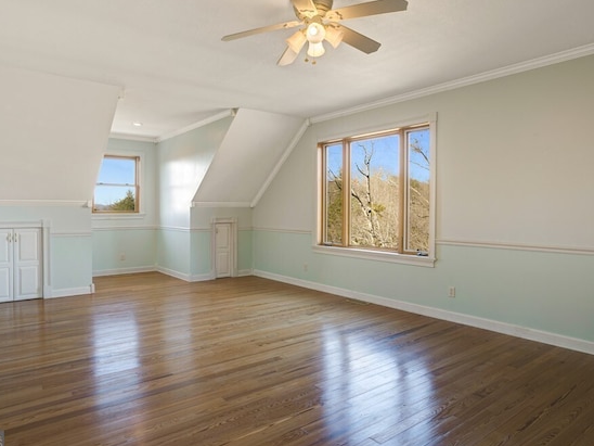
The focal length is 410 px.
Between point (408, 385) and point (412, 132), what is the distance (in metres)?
3.07

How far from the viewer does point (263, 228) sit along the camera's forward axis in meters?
7.07

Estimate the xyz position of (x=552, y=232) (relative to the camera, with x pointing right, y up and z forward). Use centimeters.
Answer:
(229, -9, 374)

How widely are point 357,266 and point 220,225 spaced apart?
2646 millimetres

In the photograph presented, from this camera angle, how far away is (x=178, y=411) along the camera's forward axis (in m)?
2.44

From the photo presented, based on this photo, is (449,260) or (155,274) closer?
(449,260)

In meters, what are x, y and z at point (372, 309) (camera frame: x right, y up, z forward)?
(0.90, -1.04, 4.92)

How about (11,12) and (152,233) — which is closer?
(11,12)

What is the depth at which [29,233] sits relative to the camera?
5.20 meters

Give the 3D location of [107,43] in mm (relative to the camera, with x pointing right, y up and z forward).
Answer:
(-1548, 1462, 3250)

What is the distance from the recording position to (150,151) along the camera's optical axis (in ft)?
24.9

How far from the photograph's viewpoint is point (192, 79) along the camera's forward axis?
420 cm

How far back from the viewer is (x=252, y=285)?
6.34 meters

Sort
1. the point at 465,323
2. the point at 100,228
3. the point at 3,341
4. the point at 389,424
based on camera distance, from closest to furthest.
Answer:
1. the point at 389,424
2. the point at 3,341
3. the point at 465,323
4. the point at 100,228

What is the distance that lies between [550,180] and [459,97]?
128 cm

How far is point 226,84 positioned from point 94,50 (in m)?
1.37

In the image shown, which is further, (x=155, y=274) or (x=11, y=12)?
(x=155, y=274)

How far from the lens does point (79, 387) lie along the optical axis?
273 centimetres

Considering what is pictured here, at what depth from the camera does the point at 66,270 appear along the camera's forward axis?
547 centimetres

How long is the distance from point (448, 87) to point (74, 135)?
167 inches

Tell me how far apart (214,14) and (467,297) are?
3591 millimetres

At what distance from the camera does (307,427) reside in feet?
7.57

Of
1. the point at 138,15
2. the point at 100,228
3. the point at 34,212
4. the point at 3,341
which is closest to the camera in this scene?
the point at 138,15
